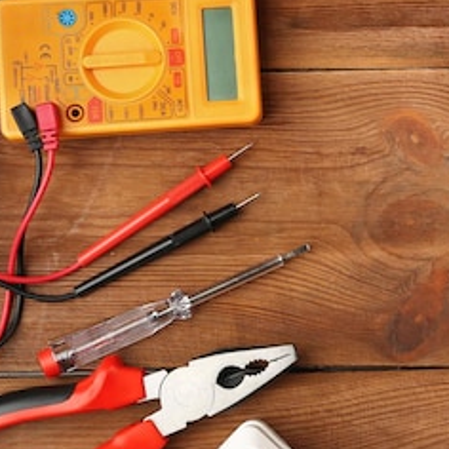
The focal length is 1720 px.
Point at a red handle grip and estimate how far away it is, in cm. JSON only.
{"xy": [21, 409], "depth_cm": 79.9}
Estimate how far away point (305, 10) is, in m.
0.84
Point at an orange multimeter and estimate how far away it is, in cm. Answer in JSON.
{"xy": [132, 59], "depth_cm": 81.7}
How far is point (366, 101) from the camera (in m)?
0.84
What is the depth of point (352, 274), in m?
0.84
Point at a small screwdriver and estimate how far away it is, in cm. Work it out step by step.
Location: (143, 320)
Endpoints: (42, 366), (309, 248)
Size in pixels = √((309 - 42)² + (366 - 248)²) = 292 px
Real size ≈ 13.9 cm
Depth = focal length · real size / size in pixels = 1720 · 13.9 / 292 = 81.9 cm
